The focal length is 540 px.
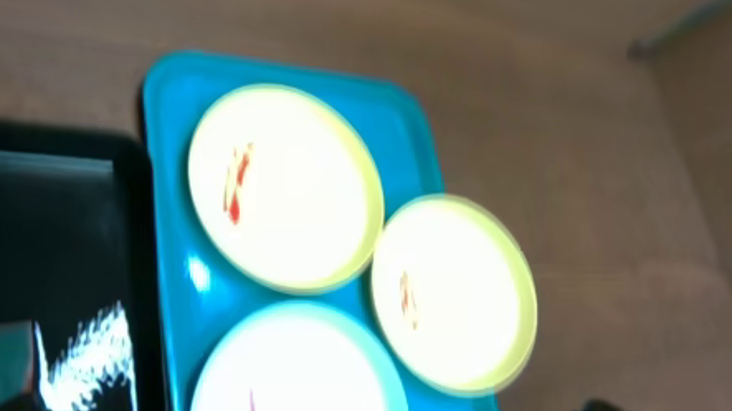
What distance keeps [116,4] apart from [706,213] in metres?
0.931

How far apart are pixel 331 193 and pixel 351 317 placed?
117 mm

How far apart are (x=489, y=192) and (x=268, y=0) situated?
0.323 m

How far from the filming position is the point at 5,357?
0.942ft

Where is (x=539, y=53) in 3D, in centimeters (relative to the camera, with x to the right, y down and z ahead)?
(24.7, -21.8, 81.5)

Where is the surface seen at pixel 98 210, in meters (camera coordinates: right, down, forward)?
(-0.194, 0.003, 0.371)

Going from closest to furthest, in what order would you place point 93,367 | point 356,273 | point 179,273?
point 93,367
point 179,273
point 356,273

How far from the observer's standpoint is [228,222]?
0.427 meters

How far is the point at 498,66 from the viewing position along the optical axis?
0.741 m

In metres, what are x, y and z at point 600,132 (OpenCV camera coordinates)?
(0.345, -0.106, 0.840)

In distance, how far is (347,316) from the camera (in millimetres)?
458

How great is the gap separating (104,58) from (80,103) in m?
0.048

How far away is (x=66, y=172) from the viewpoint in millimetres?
368

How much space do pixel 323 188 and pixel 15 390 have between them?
0.957 feet

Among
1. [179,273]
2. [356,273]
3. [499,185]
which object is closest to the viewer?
[179,273]

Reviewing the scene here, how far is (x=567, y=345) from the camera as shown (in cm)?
62.3

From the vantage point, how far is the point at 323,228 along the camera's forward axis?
1.573 ft

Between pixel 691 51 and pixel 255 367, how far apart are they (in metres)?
0.934

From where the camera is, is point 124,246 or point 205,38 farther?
point 205,38

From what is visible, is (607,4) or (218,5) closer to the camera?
(218,5)

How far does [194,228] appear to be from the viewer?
411mm

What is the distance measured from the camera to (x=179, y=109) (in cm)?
43.9

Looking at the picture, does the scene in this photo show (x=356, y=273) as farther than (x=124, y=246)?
Yes
